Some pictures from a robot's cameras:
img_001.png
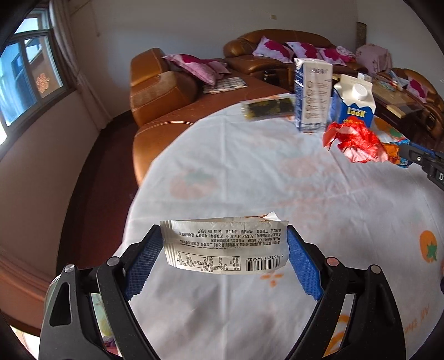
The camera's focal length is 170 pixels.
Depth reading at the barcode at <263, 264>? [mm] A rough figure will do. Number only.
98

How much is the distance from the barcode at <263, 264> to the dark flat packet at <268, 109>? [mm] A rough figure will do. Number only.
298

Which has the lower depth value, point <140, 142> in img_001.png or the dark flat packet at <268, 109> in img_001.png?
dark flat packet at <268, 109> in img_001.png

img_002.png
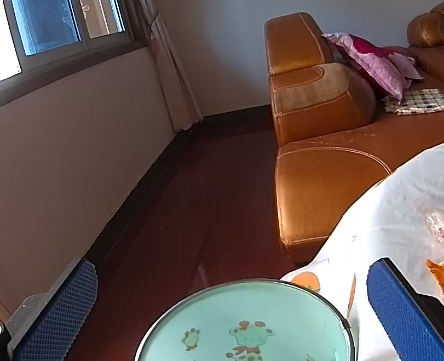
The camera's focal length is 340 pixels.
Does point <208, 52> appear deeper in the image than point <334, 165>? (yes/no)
yes

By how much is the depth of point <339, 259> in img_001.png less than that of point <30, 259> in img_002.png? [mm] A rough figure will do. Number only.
990

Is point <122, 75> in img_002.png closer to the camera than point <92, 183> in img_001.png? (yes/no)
no

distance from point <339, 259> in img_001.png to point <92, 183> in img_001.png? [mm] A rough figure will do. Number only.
1918

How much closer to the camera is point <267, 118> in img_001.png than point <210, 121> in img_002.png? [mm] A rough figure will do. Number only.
2552

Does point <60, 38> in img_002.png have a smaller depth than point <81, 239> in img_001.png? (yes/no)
no

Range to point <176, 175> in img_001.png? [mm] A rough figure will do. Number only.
244

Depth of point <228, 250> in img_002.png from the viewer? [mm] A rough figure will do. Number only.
1474

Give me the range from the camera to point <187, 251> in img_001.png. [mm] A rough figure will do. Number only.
107

